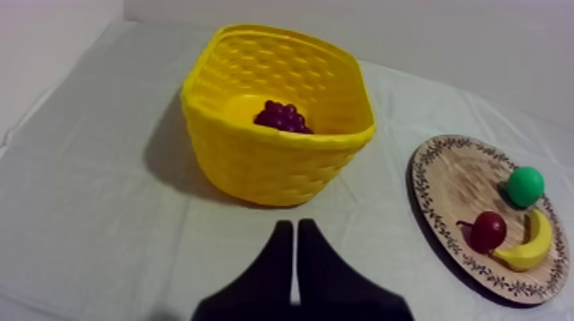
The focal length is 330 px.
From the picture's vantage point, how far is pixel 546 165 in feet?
1.905

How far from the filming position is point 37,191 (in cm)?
29.6

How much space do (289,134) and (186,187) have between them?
0.148 m

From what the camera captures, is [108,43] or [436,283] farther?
[108,43]

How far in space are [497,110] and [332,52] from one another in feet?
1.739

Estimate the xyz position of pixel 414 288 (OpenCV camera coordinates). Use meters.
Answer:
(0.137, 0.134, 0.318)

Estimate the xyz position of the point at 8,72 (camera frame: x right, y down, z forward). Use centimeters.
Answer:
(-37.3, -12.1, 31.3)

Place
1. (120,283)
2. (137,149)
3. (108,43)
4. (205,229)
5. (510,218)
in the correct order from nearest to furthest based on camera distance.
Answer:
(120,283), (205,229), (137,149), (510,218), (108,43)

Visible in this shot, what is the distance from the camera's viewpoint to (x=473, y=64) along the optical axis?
666 mm

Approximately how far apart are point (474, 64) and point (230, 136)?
663 millimetres

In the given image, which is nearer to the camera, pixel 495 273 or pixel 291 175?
pixel 291 175

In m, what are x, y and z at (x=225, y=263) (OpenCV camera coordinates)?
(-0.058, 0.095, 0.300)

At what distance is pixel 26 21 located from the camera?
0.320 m

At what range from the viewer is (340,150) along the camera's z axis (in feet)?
0.966

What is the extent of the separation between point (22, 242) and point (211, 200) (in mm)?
218

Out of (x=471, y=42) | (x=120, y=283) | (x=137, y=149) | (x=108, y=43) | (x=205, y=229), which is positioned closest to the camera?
(x=120, y=283)

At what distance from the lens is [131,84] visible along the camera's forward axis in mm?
466

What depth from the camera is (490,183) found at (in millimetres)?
475

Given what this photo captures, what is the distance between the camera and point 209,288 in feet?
0.912

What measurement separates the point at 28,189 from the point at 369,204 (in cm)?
41.0

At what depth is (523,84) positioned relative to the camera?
0.685 metres

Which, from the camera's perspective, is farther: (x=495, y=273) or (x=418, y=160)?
(x=418, y=160)

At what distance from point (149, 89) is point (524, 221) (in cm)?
62.8
